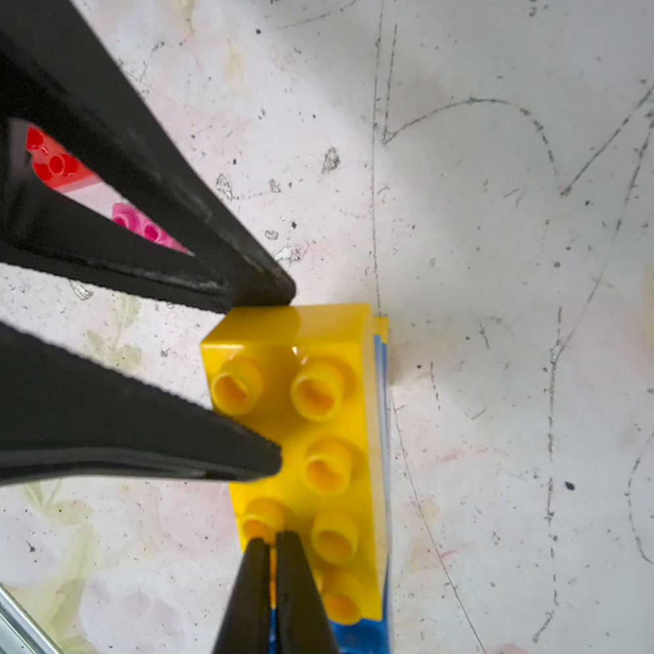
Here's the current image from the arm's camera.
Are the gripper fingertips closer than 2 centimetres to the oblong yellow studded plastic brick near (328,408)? no
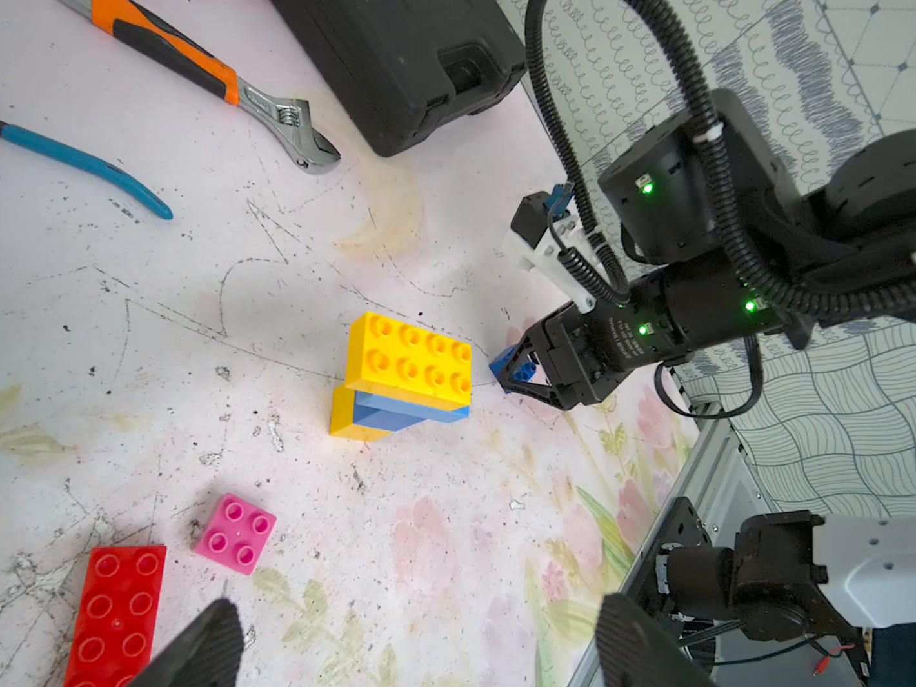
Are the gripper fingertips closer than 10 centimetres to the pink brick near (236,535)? no
